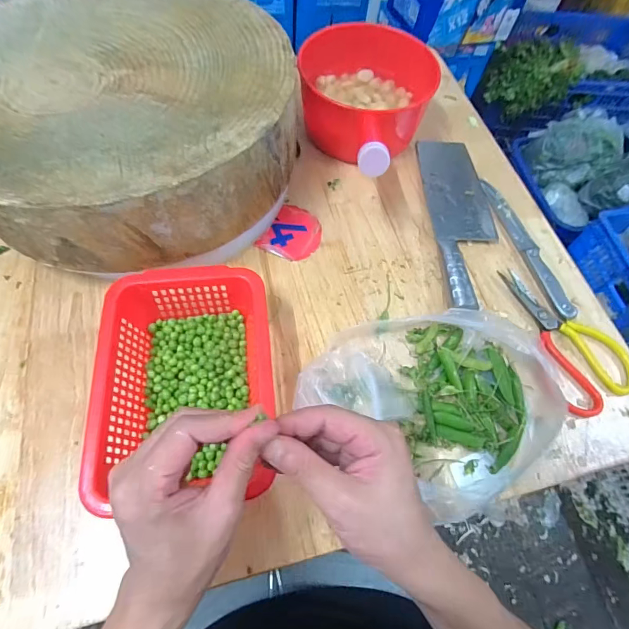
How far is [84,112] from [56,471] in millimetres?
376

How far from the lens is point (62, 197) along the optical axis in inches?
13.82

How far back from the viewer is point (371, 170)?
440 millimetres

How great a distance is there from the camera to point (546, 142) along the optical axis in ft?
4.306

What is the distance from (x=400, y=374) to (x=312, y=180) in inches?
12.53

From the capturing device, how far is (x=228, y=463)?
24.3cm

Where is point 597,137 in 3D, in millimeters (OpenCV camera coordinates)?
(992, -620, 1363)

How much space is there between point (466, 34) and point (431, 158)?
788mm

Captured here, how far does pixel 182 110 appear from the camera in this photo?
425mm

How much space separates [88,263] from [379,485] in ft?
1.239

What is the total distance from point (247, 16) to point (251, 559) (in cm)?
62.6

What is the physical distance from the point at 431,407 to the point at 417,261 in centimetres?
20.5

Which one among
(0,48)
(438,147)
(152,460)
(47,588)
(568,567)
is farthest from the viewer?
(568,567)

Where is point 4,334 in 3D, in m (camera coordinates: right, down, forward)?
(-0.361, 0.023, 0.453)

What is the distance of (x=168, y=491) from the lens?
0.728ft

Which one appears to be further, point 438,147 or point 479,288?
point 438,147

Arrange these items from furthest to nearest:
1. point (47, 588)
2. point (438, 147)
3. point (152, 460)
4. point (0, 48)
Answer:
point (438, 147) → point (0, 48) → point (47, 588) → point (152, 460)

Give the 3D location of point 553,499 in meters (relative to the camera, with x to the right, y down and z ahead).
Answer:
(0.676, 0.523, 1.100)

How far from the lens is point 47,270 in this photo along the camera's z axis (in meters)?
0.494

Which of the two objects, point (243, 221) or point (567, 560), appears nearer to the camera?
point (243, 221)

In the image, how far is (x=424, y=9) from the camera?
1040mm

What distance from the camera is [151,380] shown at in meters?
0.418

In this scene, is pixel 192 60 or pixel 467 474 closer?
pixel 467 474
